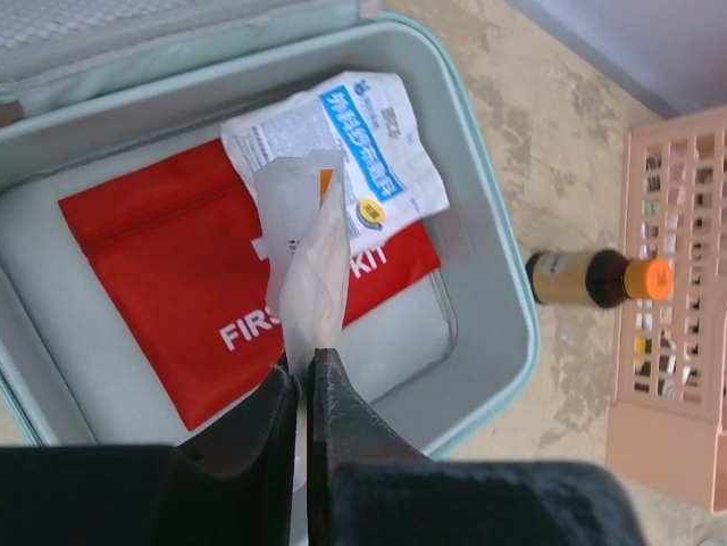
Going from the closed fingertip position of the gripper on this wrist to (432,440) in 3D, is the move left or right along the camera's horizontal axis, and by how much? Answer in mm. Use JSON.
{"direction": "right", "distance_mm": 52}

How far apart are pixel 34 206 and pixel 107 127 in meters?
0.062

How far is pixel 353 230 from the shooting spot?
280 mm

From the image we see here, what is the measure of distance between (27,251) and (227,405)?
13.0 centimetres

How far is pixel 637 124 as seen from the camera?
48.0 centimetres

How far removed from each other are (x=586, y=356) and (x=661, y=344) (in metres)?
0.061

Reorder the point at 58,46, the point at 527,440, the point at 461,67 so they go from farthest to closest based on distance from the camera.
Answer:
1. the point at 527,440
2. the point at 461,67
3. the point at 58,46

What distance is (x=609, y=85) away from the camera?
18.05 inches

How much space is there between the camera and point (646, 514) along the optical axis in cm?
49.0

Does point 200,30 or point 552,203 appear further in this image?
point 552,203

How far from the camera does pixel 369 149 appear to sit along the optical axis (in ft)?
0.922

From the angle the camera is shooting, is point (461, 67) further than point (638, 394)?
No

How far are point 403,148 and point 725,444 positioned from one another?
407 millimetres

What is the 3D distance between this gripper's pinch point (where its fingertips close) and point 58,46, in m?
0.141

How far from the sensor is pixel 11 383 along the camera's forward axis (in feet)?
0.562

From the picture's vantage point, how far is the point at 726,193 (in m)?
0.398

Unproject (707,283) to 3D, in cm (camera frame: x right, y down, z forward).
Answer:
(27.5, 0.9, 40.3)

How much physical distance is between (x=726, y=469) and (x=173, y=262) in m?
0.500

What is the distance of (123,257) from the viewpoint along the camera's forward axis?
24.0cm

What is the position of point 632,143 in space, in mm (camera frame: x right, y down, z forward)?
(250, -120, 467)

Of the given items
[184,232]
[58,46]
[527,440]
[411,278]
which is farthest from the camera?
[527,440]

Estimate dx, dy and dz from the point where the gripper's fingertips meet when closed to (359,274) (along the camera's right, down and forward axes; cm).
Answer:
(1.2, -2.5, 15.4)

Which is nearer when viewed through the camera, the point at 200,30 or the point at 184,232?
the point at 200,30

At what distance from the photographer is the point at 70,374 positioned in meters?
0.242

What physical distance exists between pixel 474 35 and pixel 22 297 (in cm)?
35.4

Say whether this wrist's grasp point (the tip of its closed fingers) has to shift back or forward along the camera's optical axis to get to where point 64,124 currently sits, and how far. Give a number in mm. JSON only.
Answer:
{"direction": "forward", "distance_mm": 35}

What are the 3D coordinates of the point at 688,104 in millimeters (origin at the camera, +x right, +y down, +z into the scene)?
(325, -168, 502)
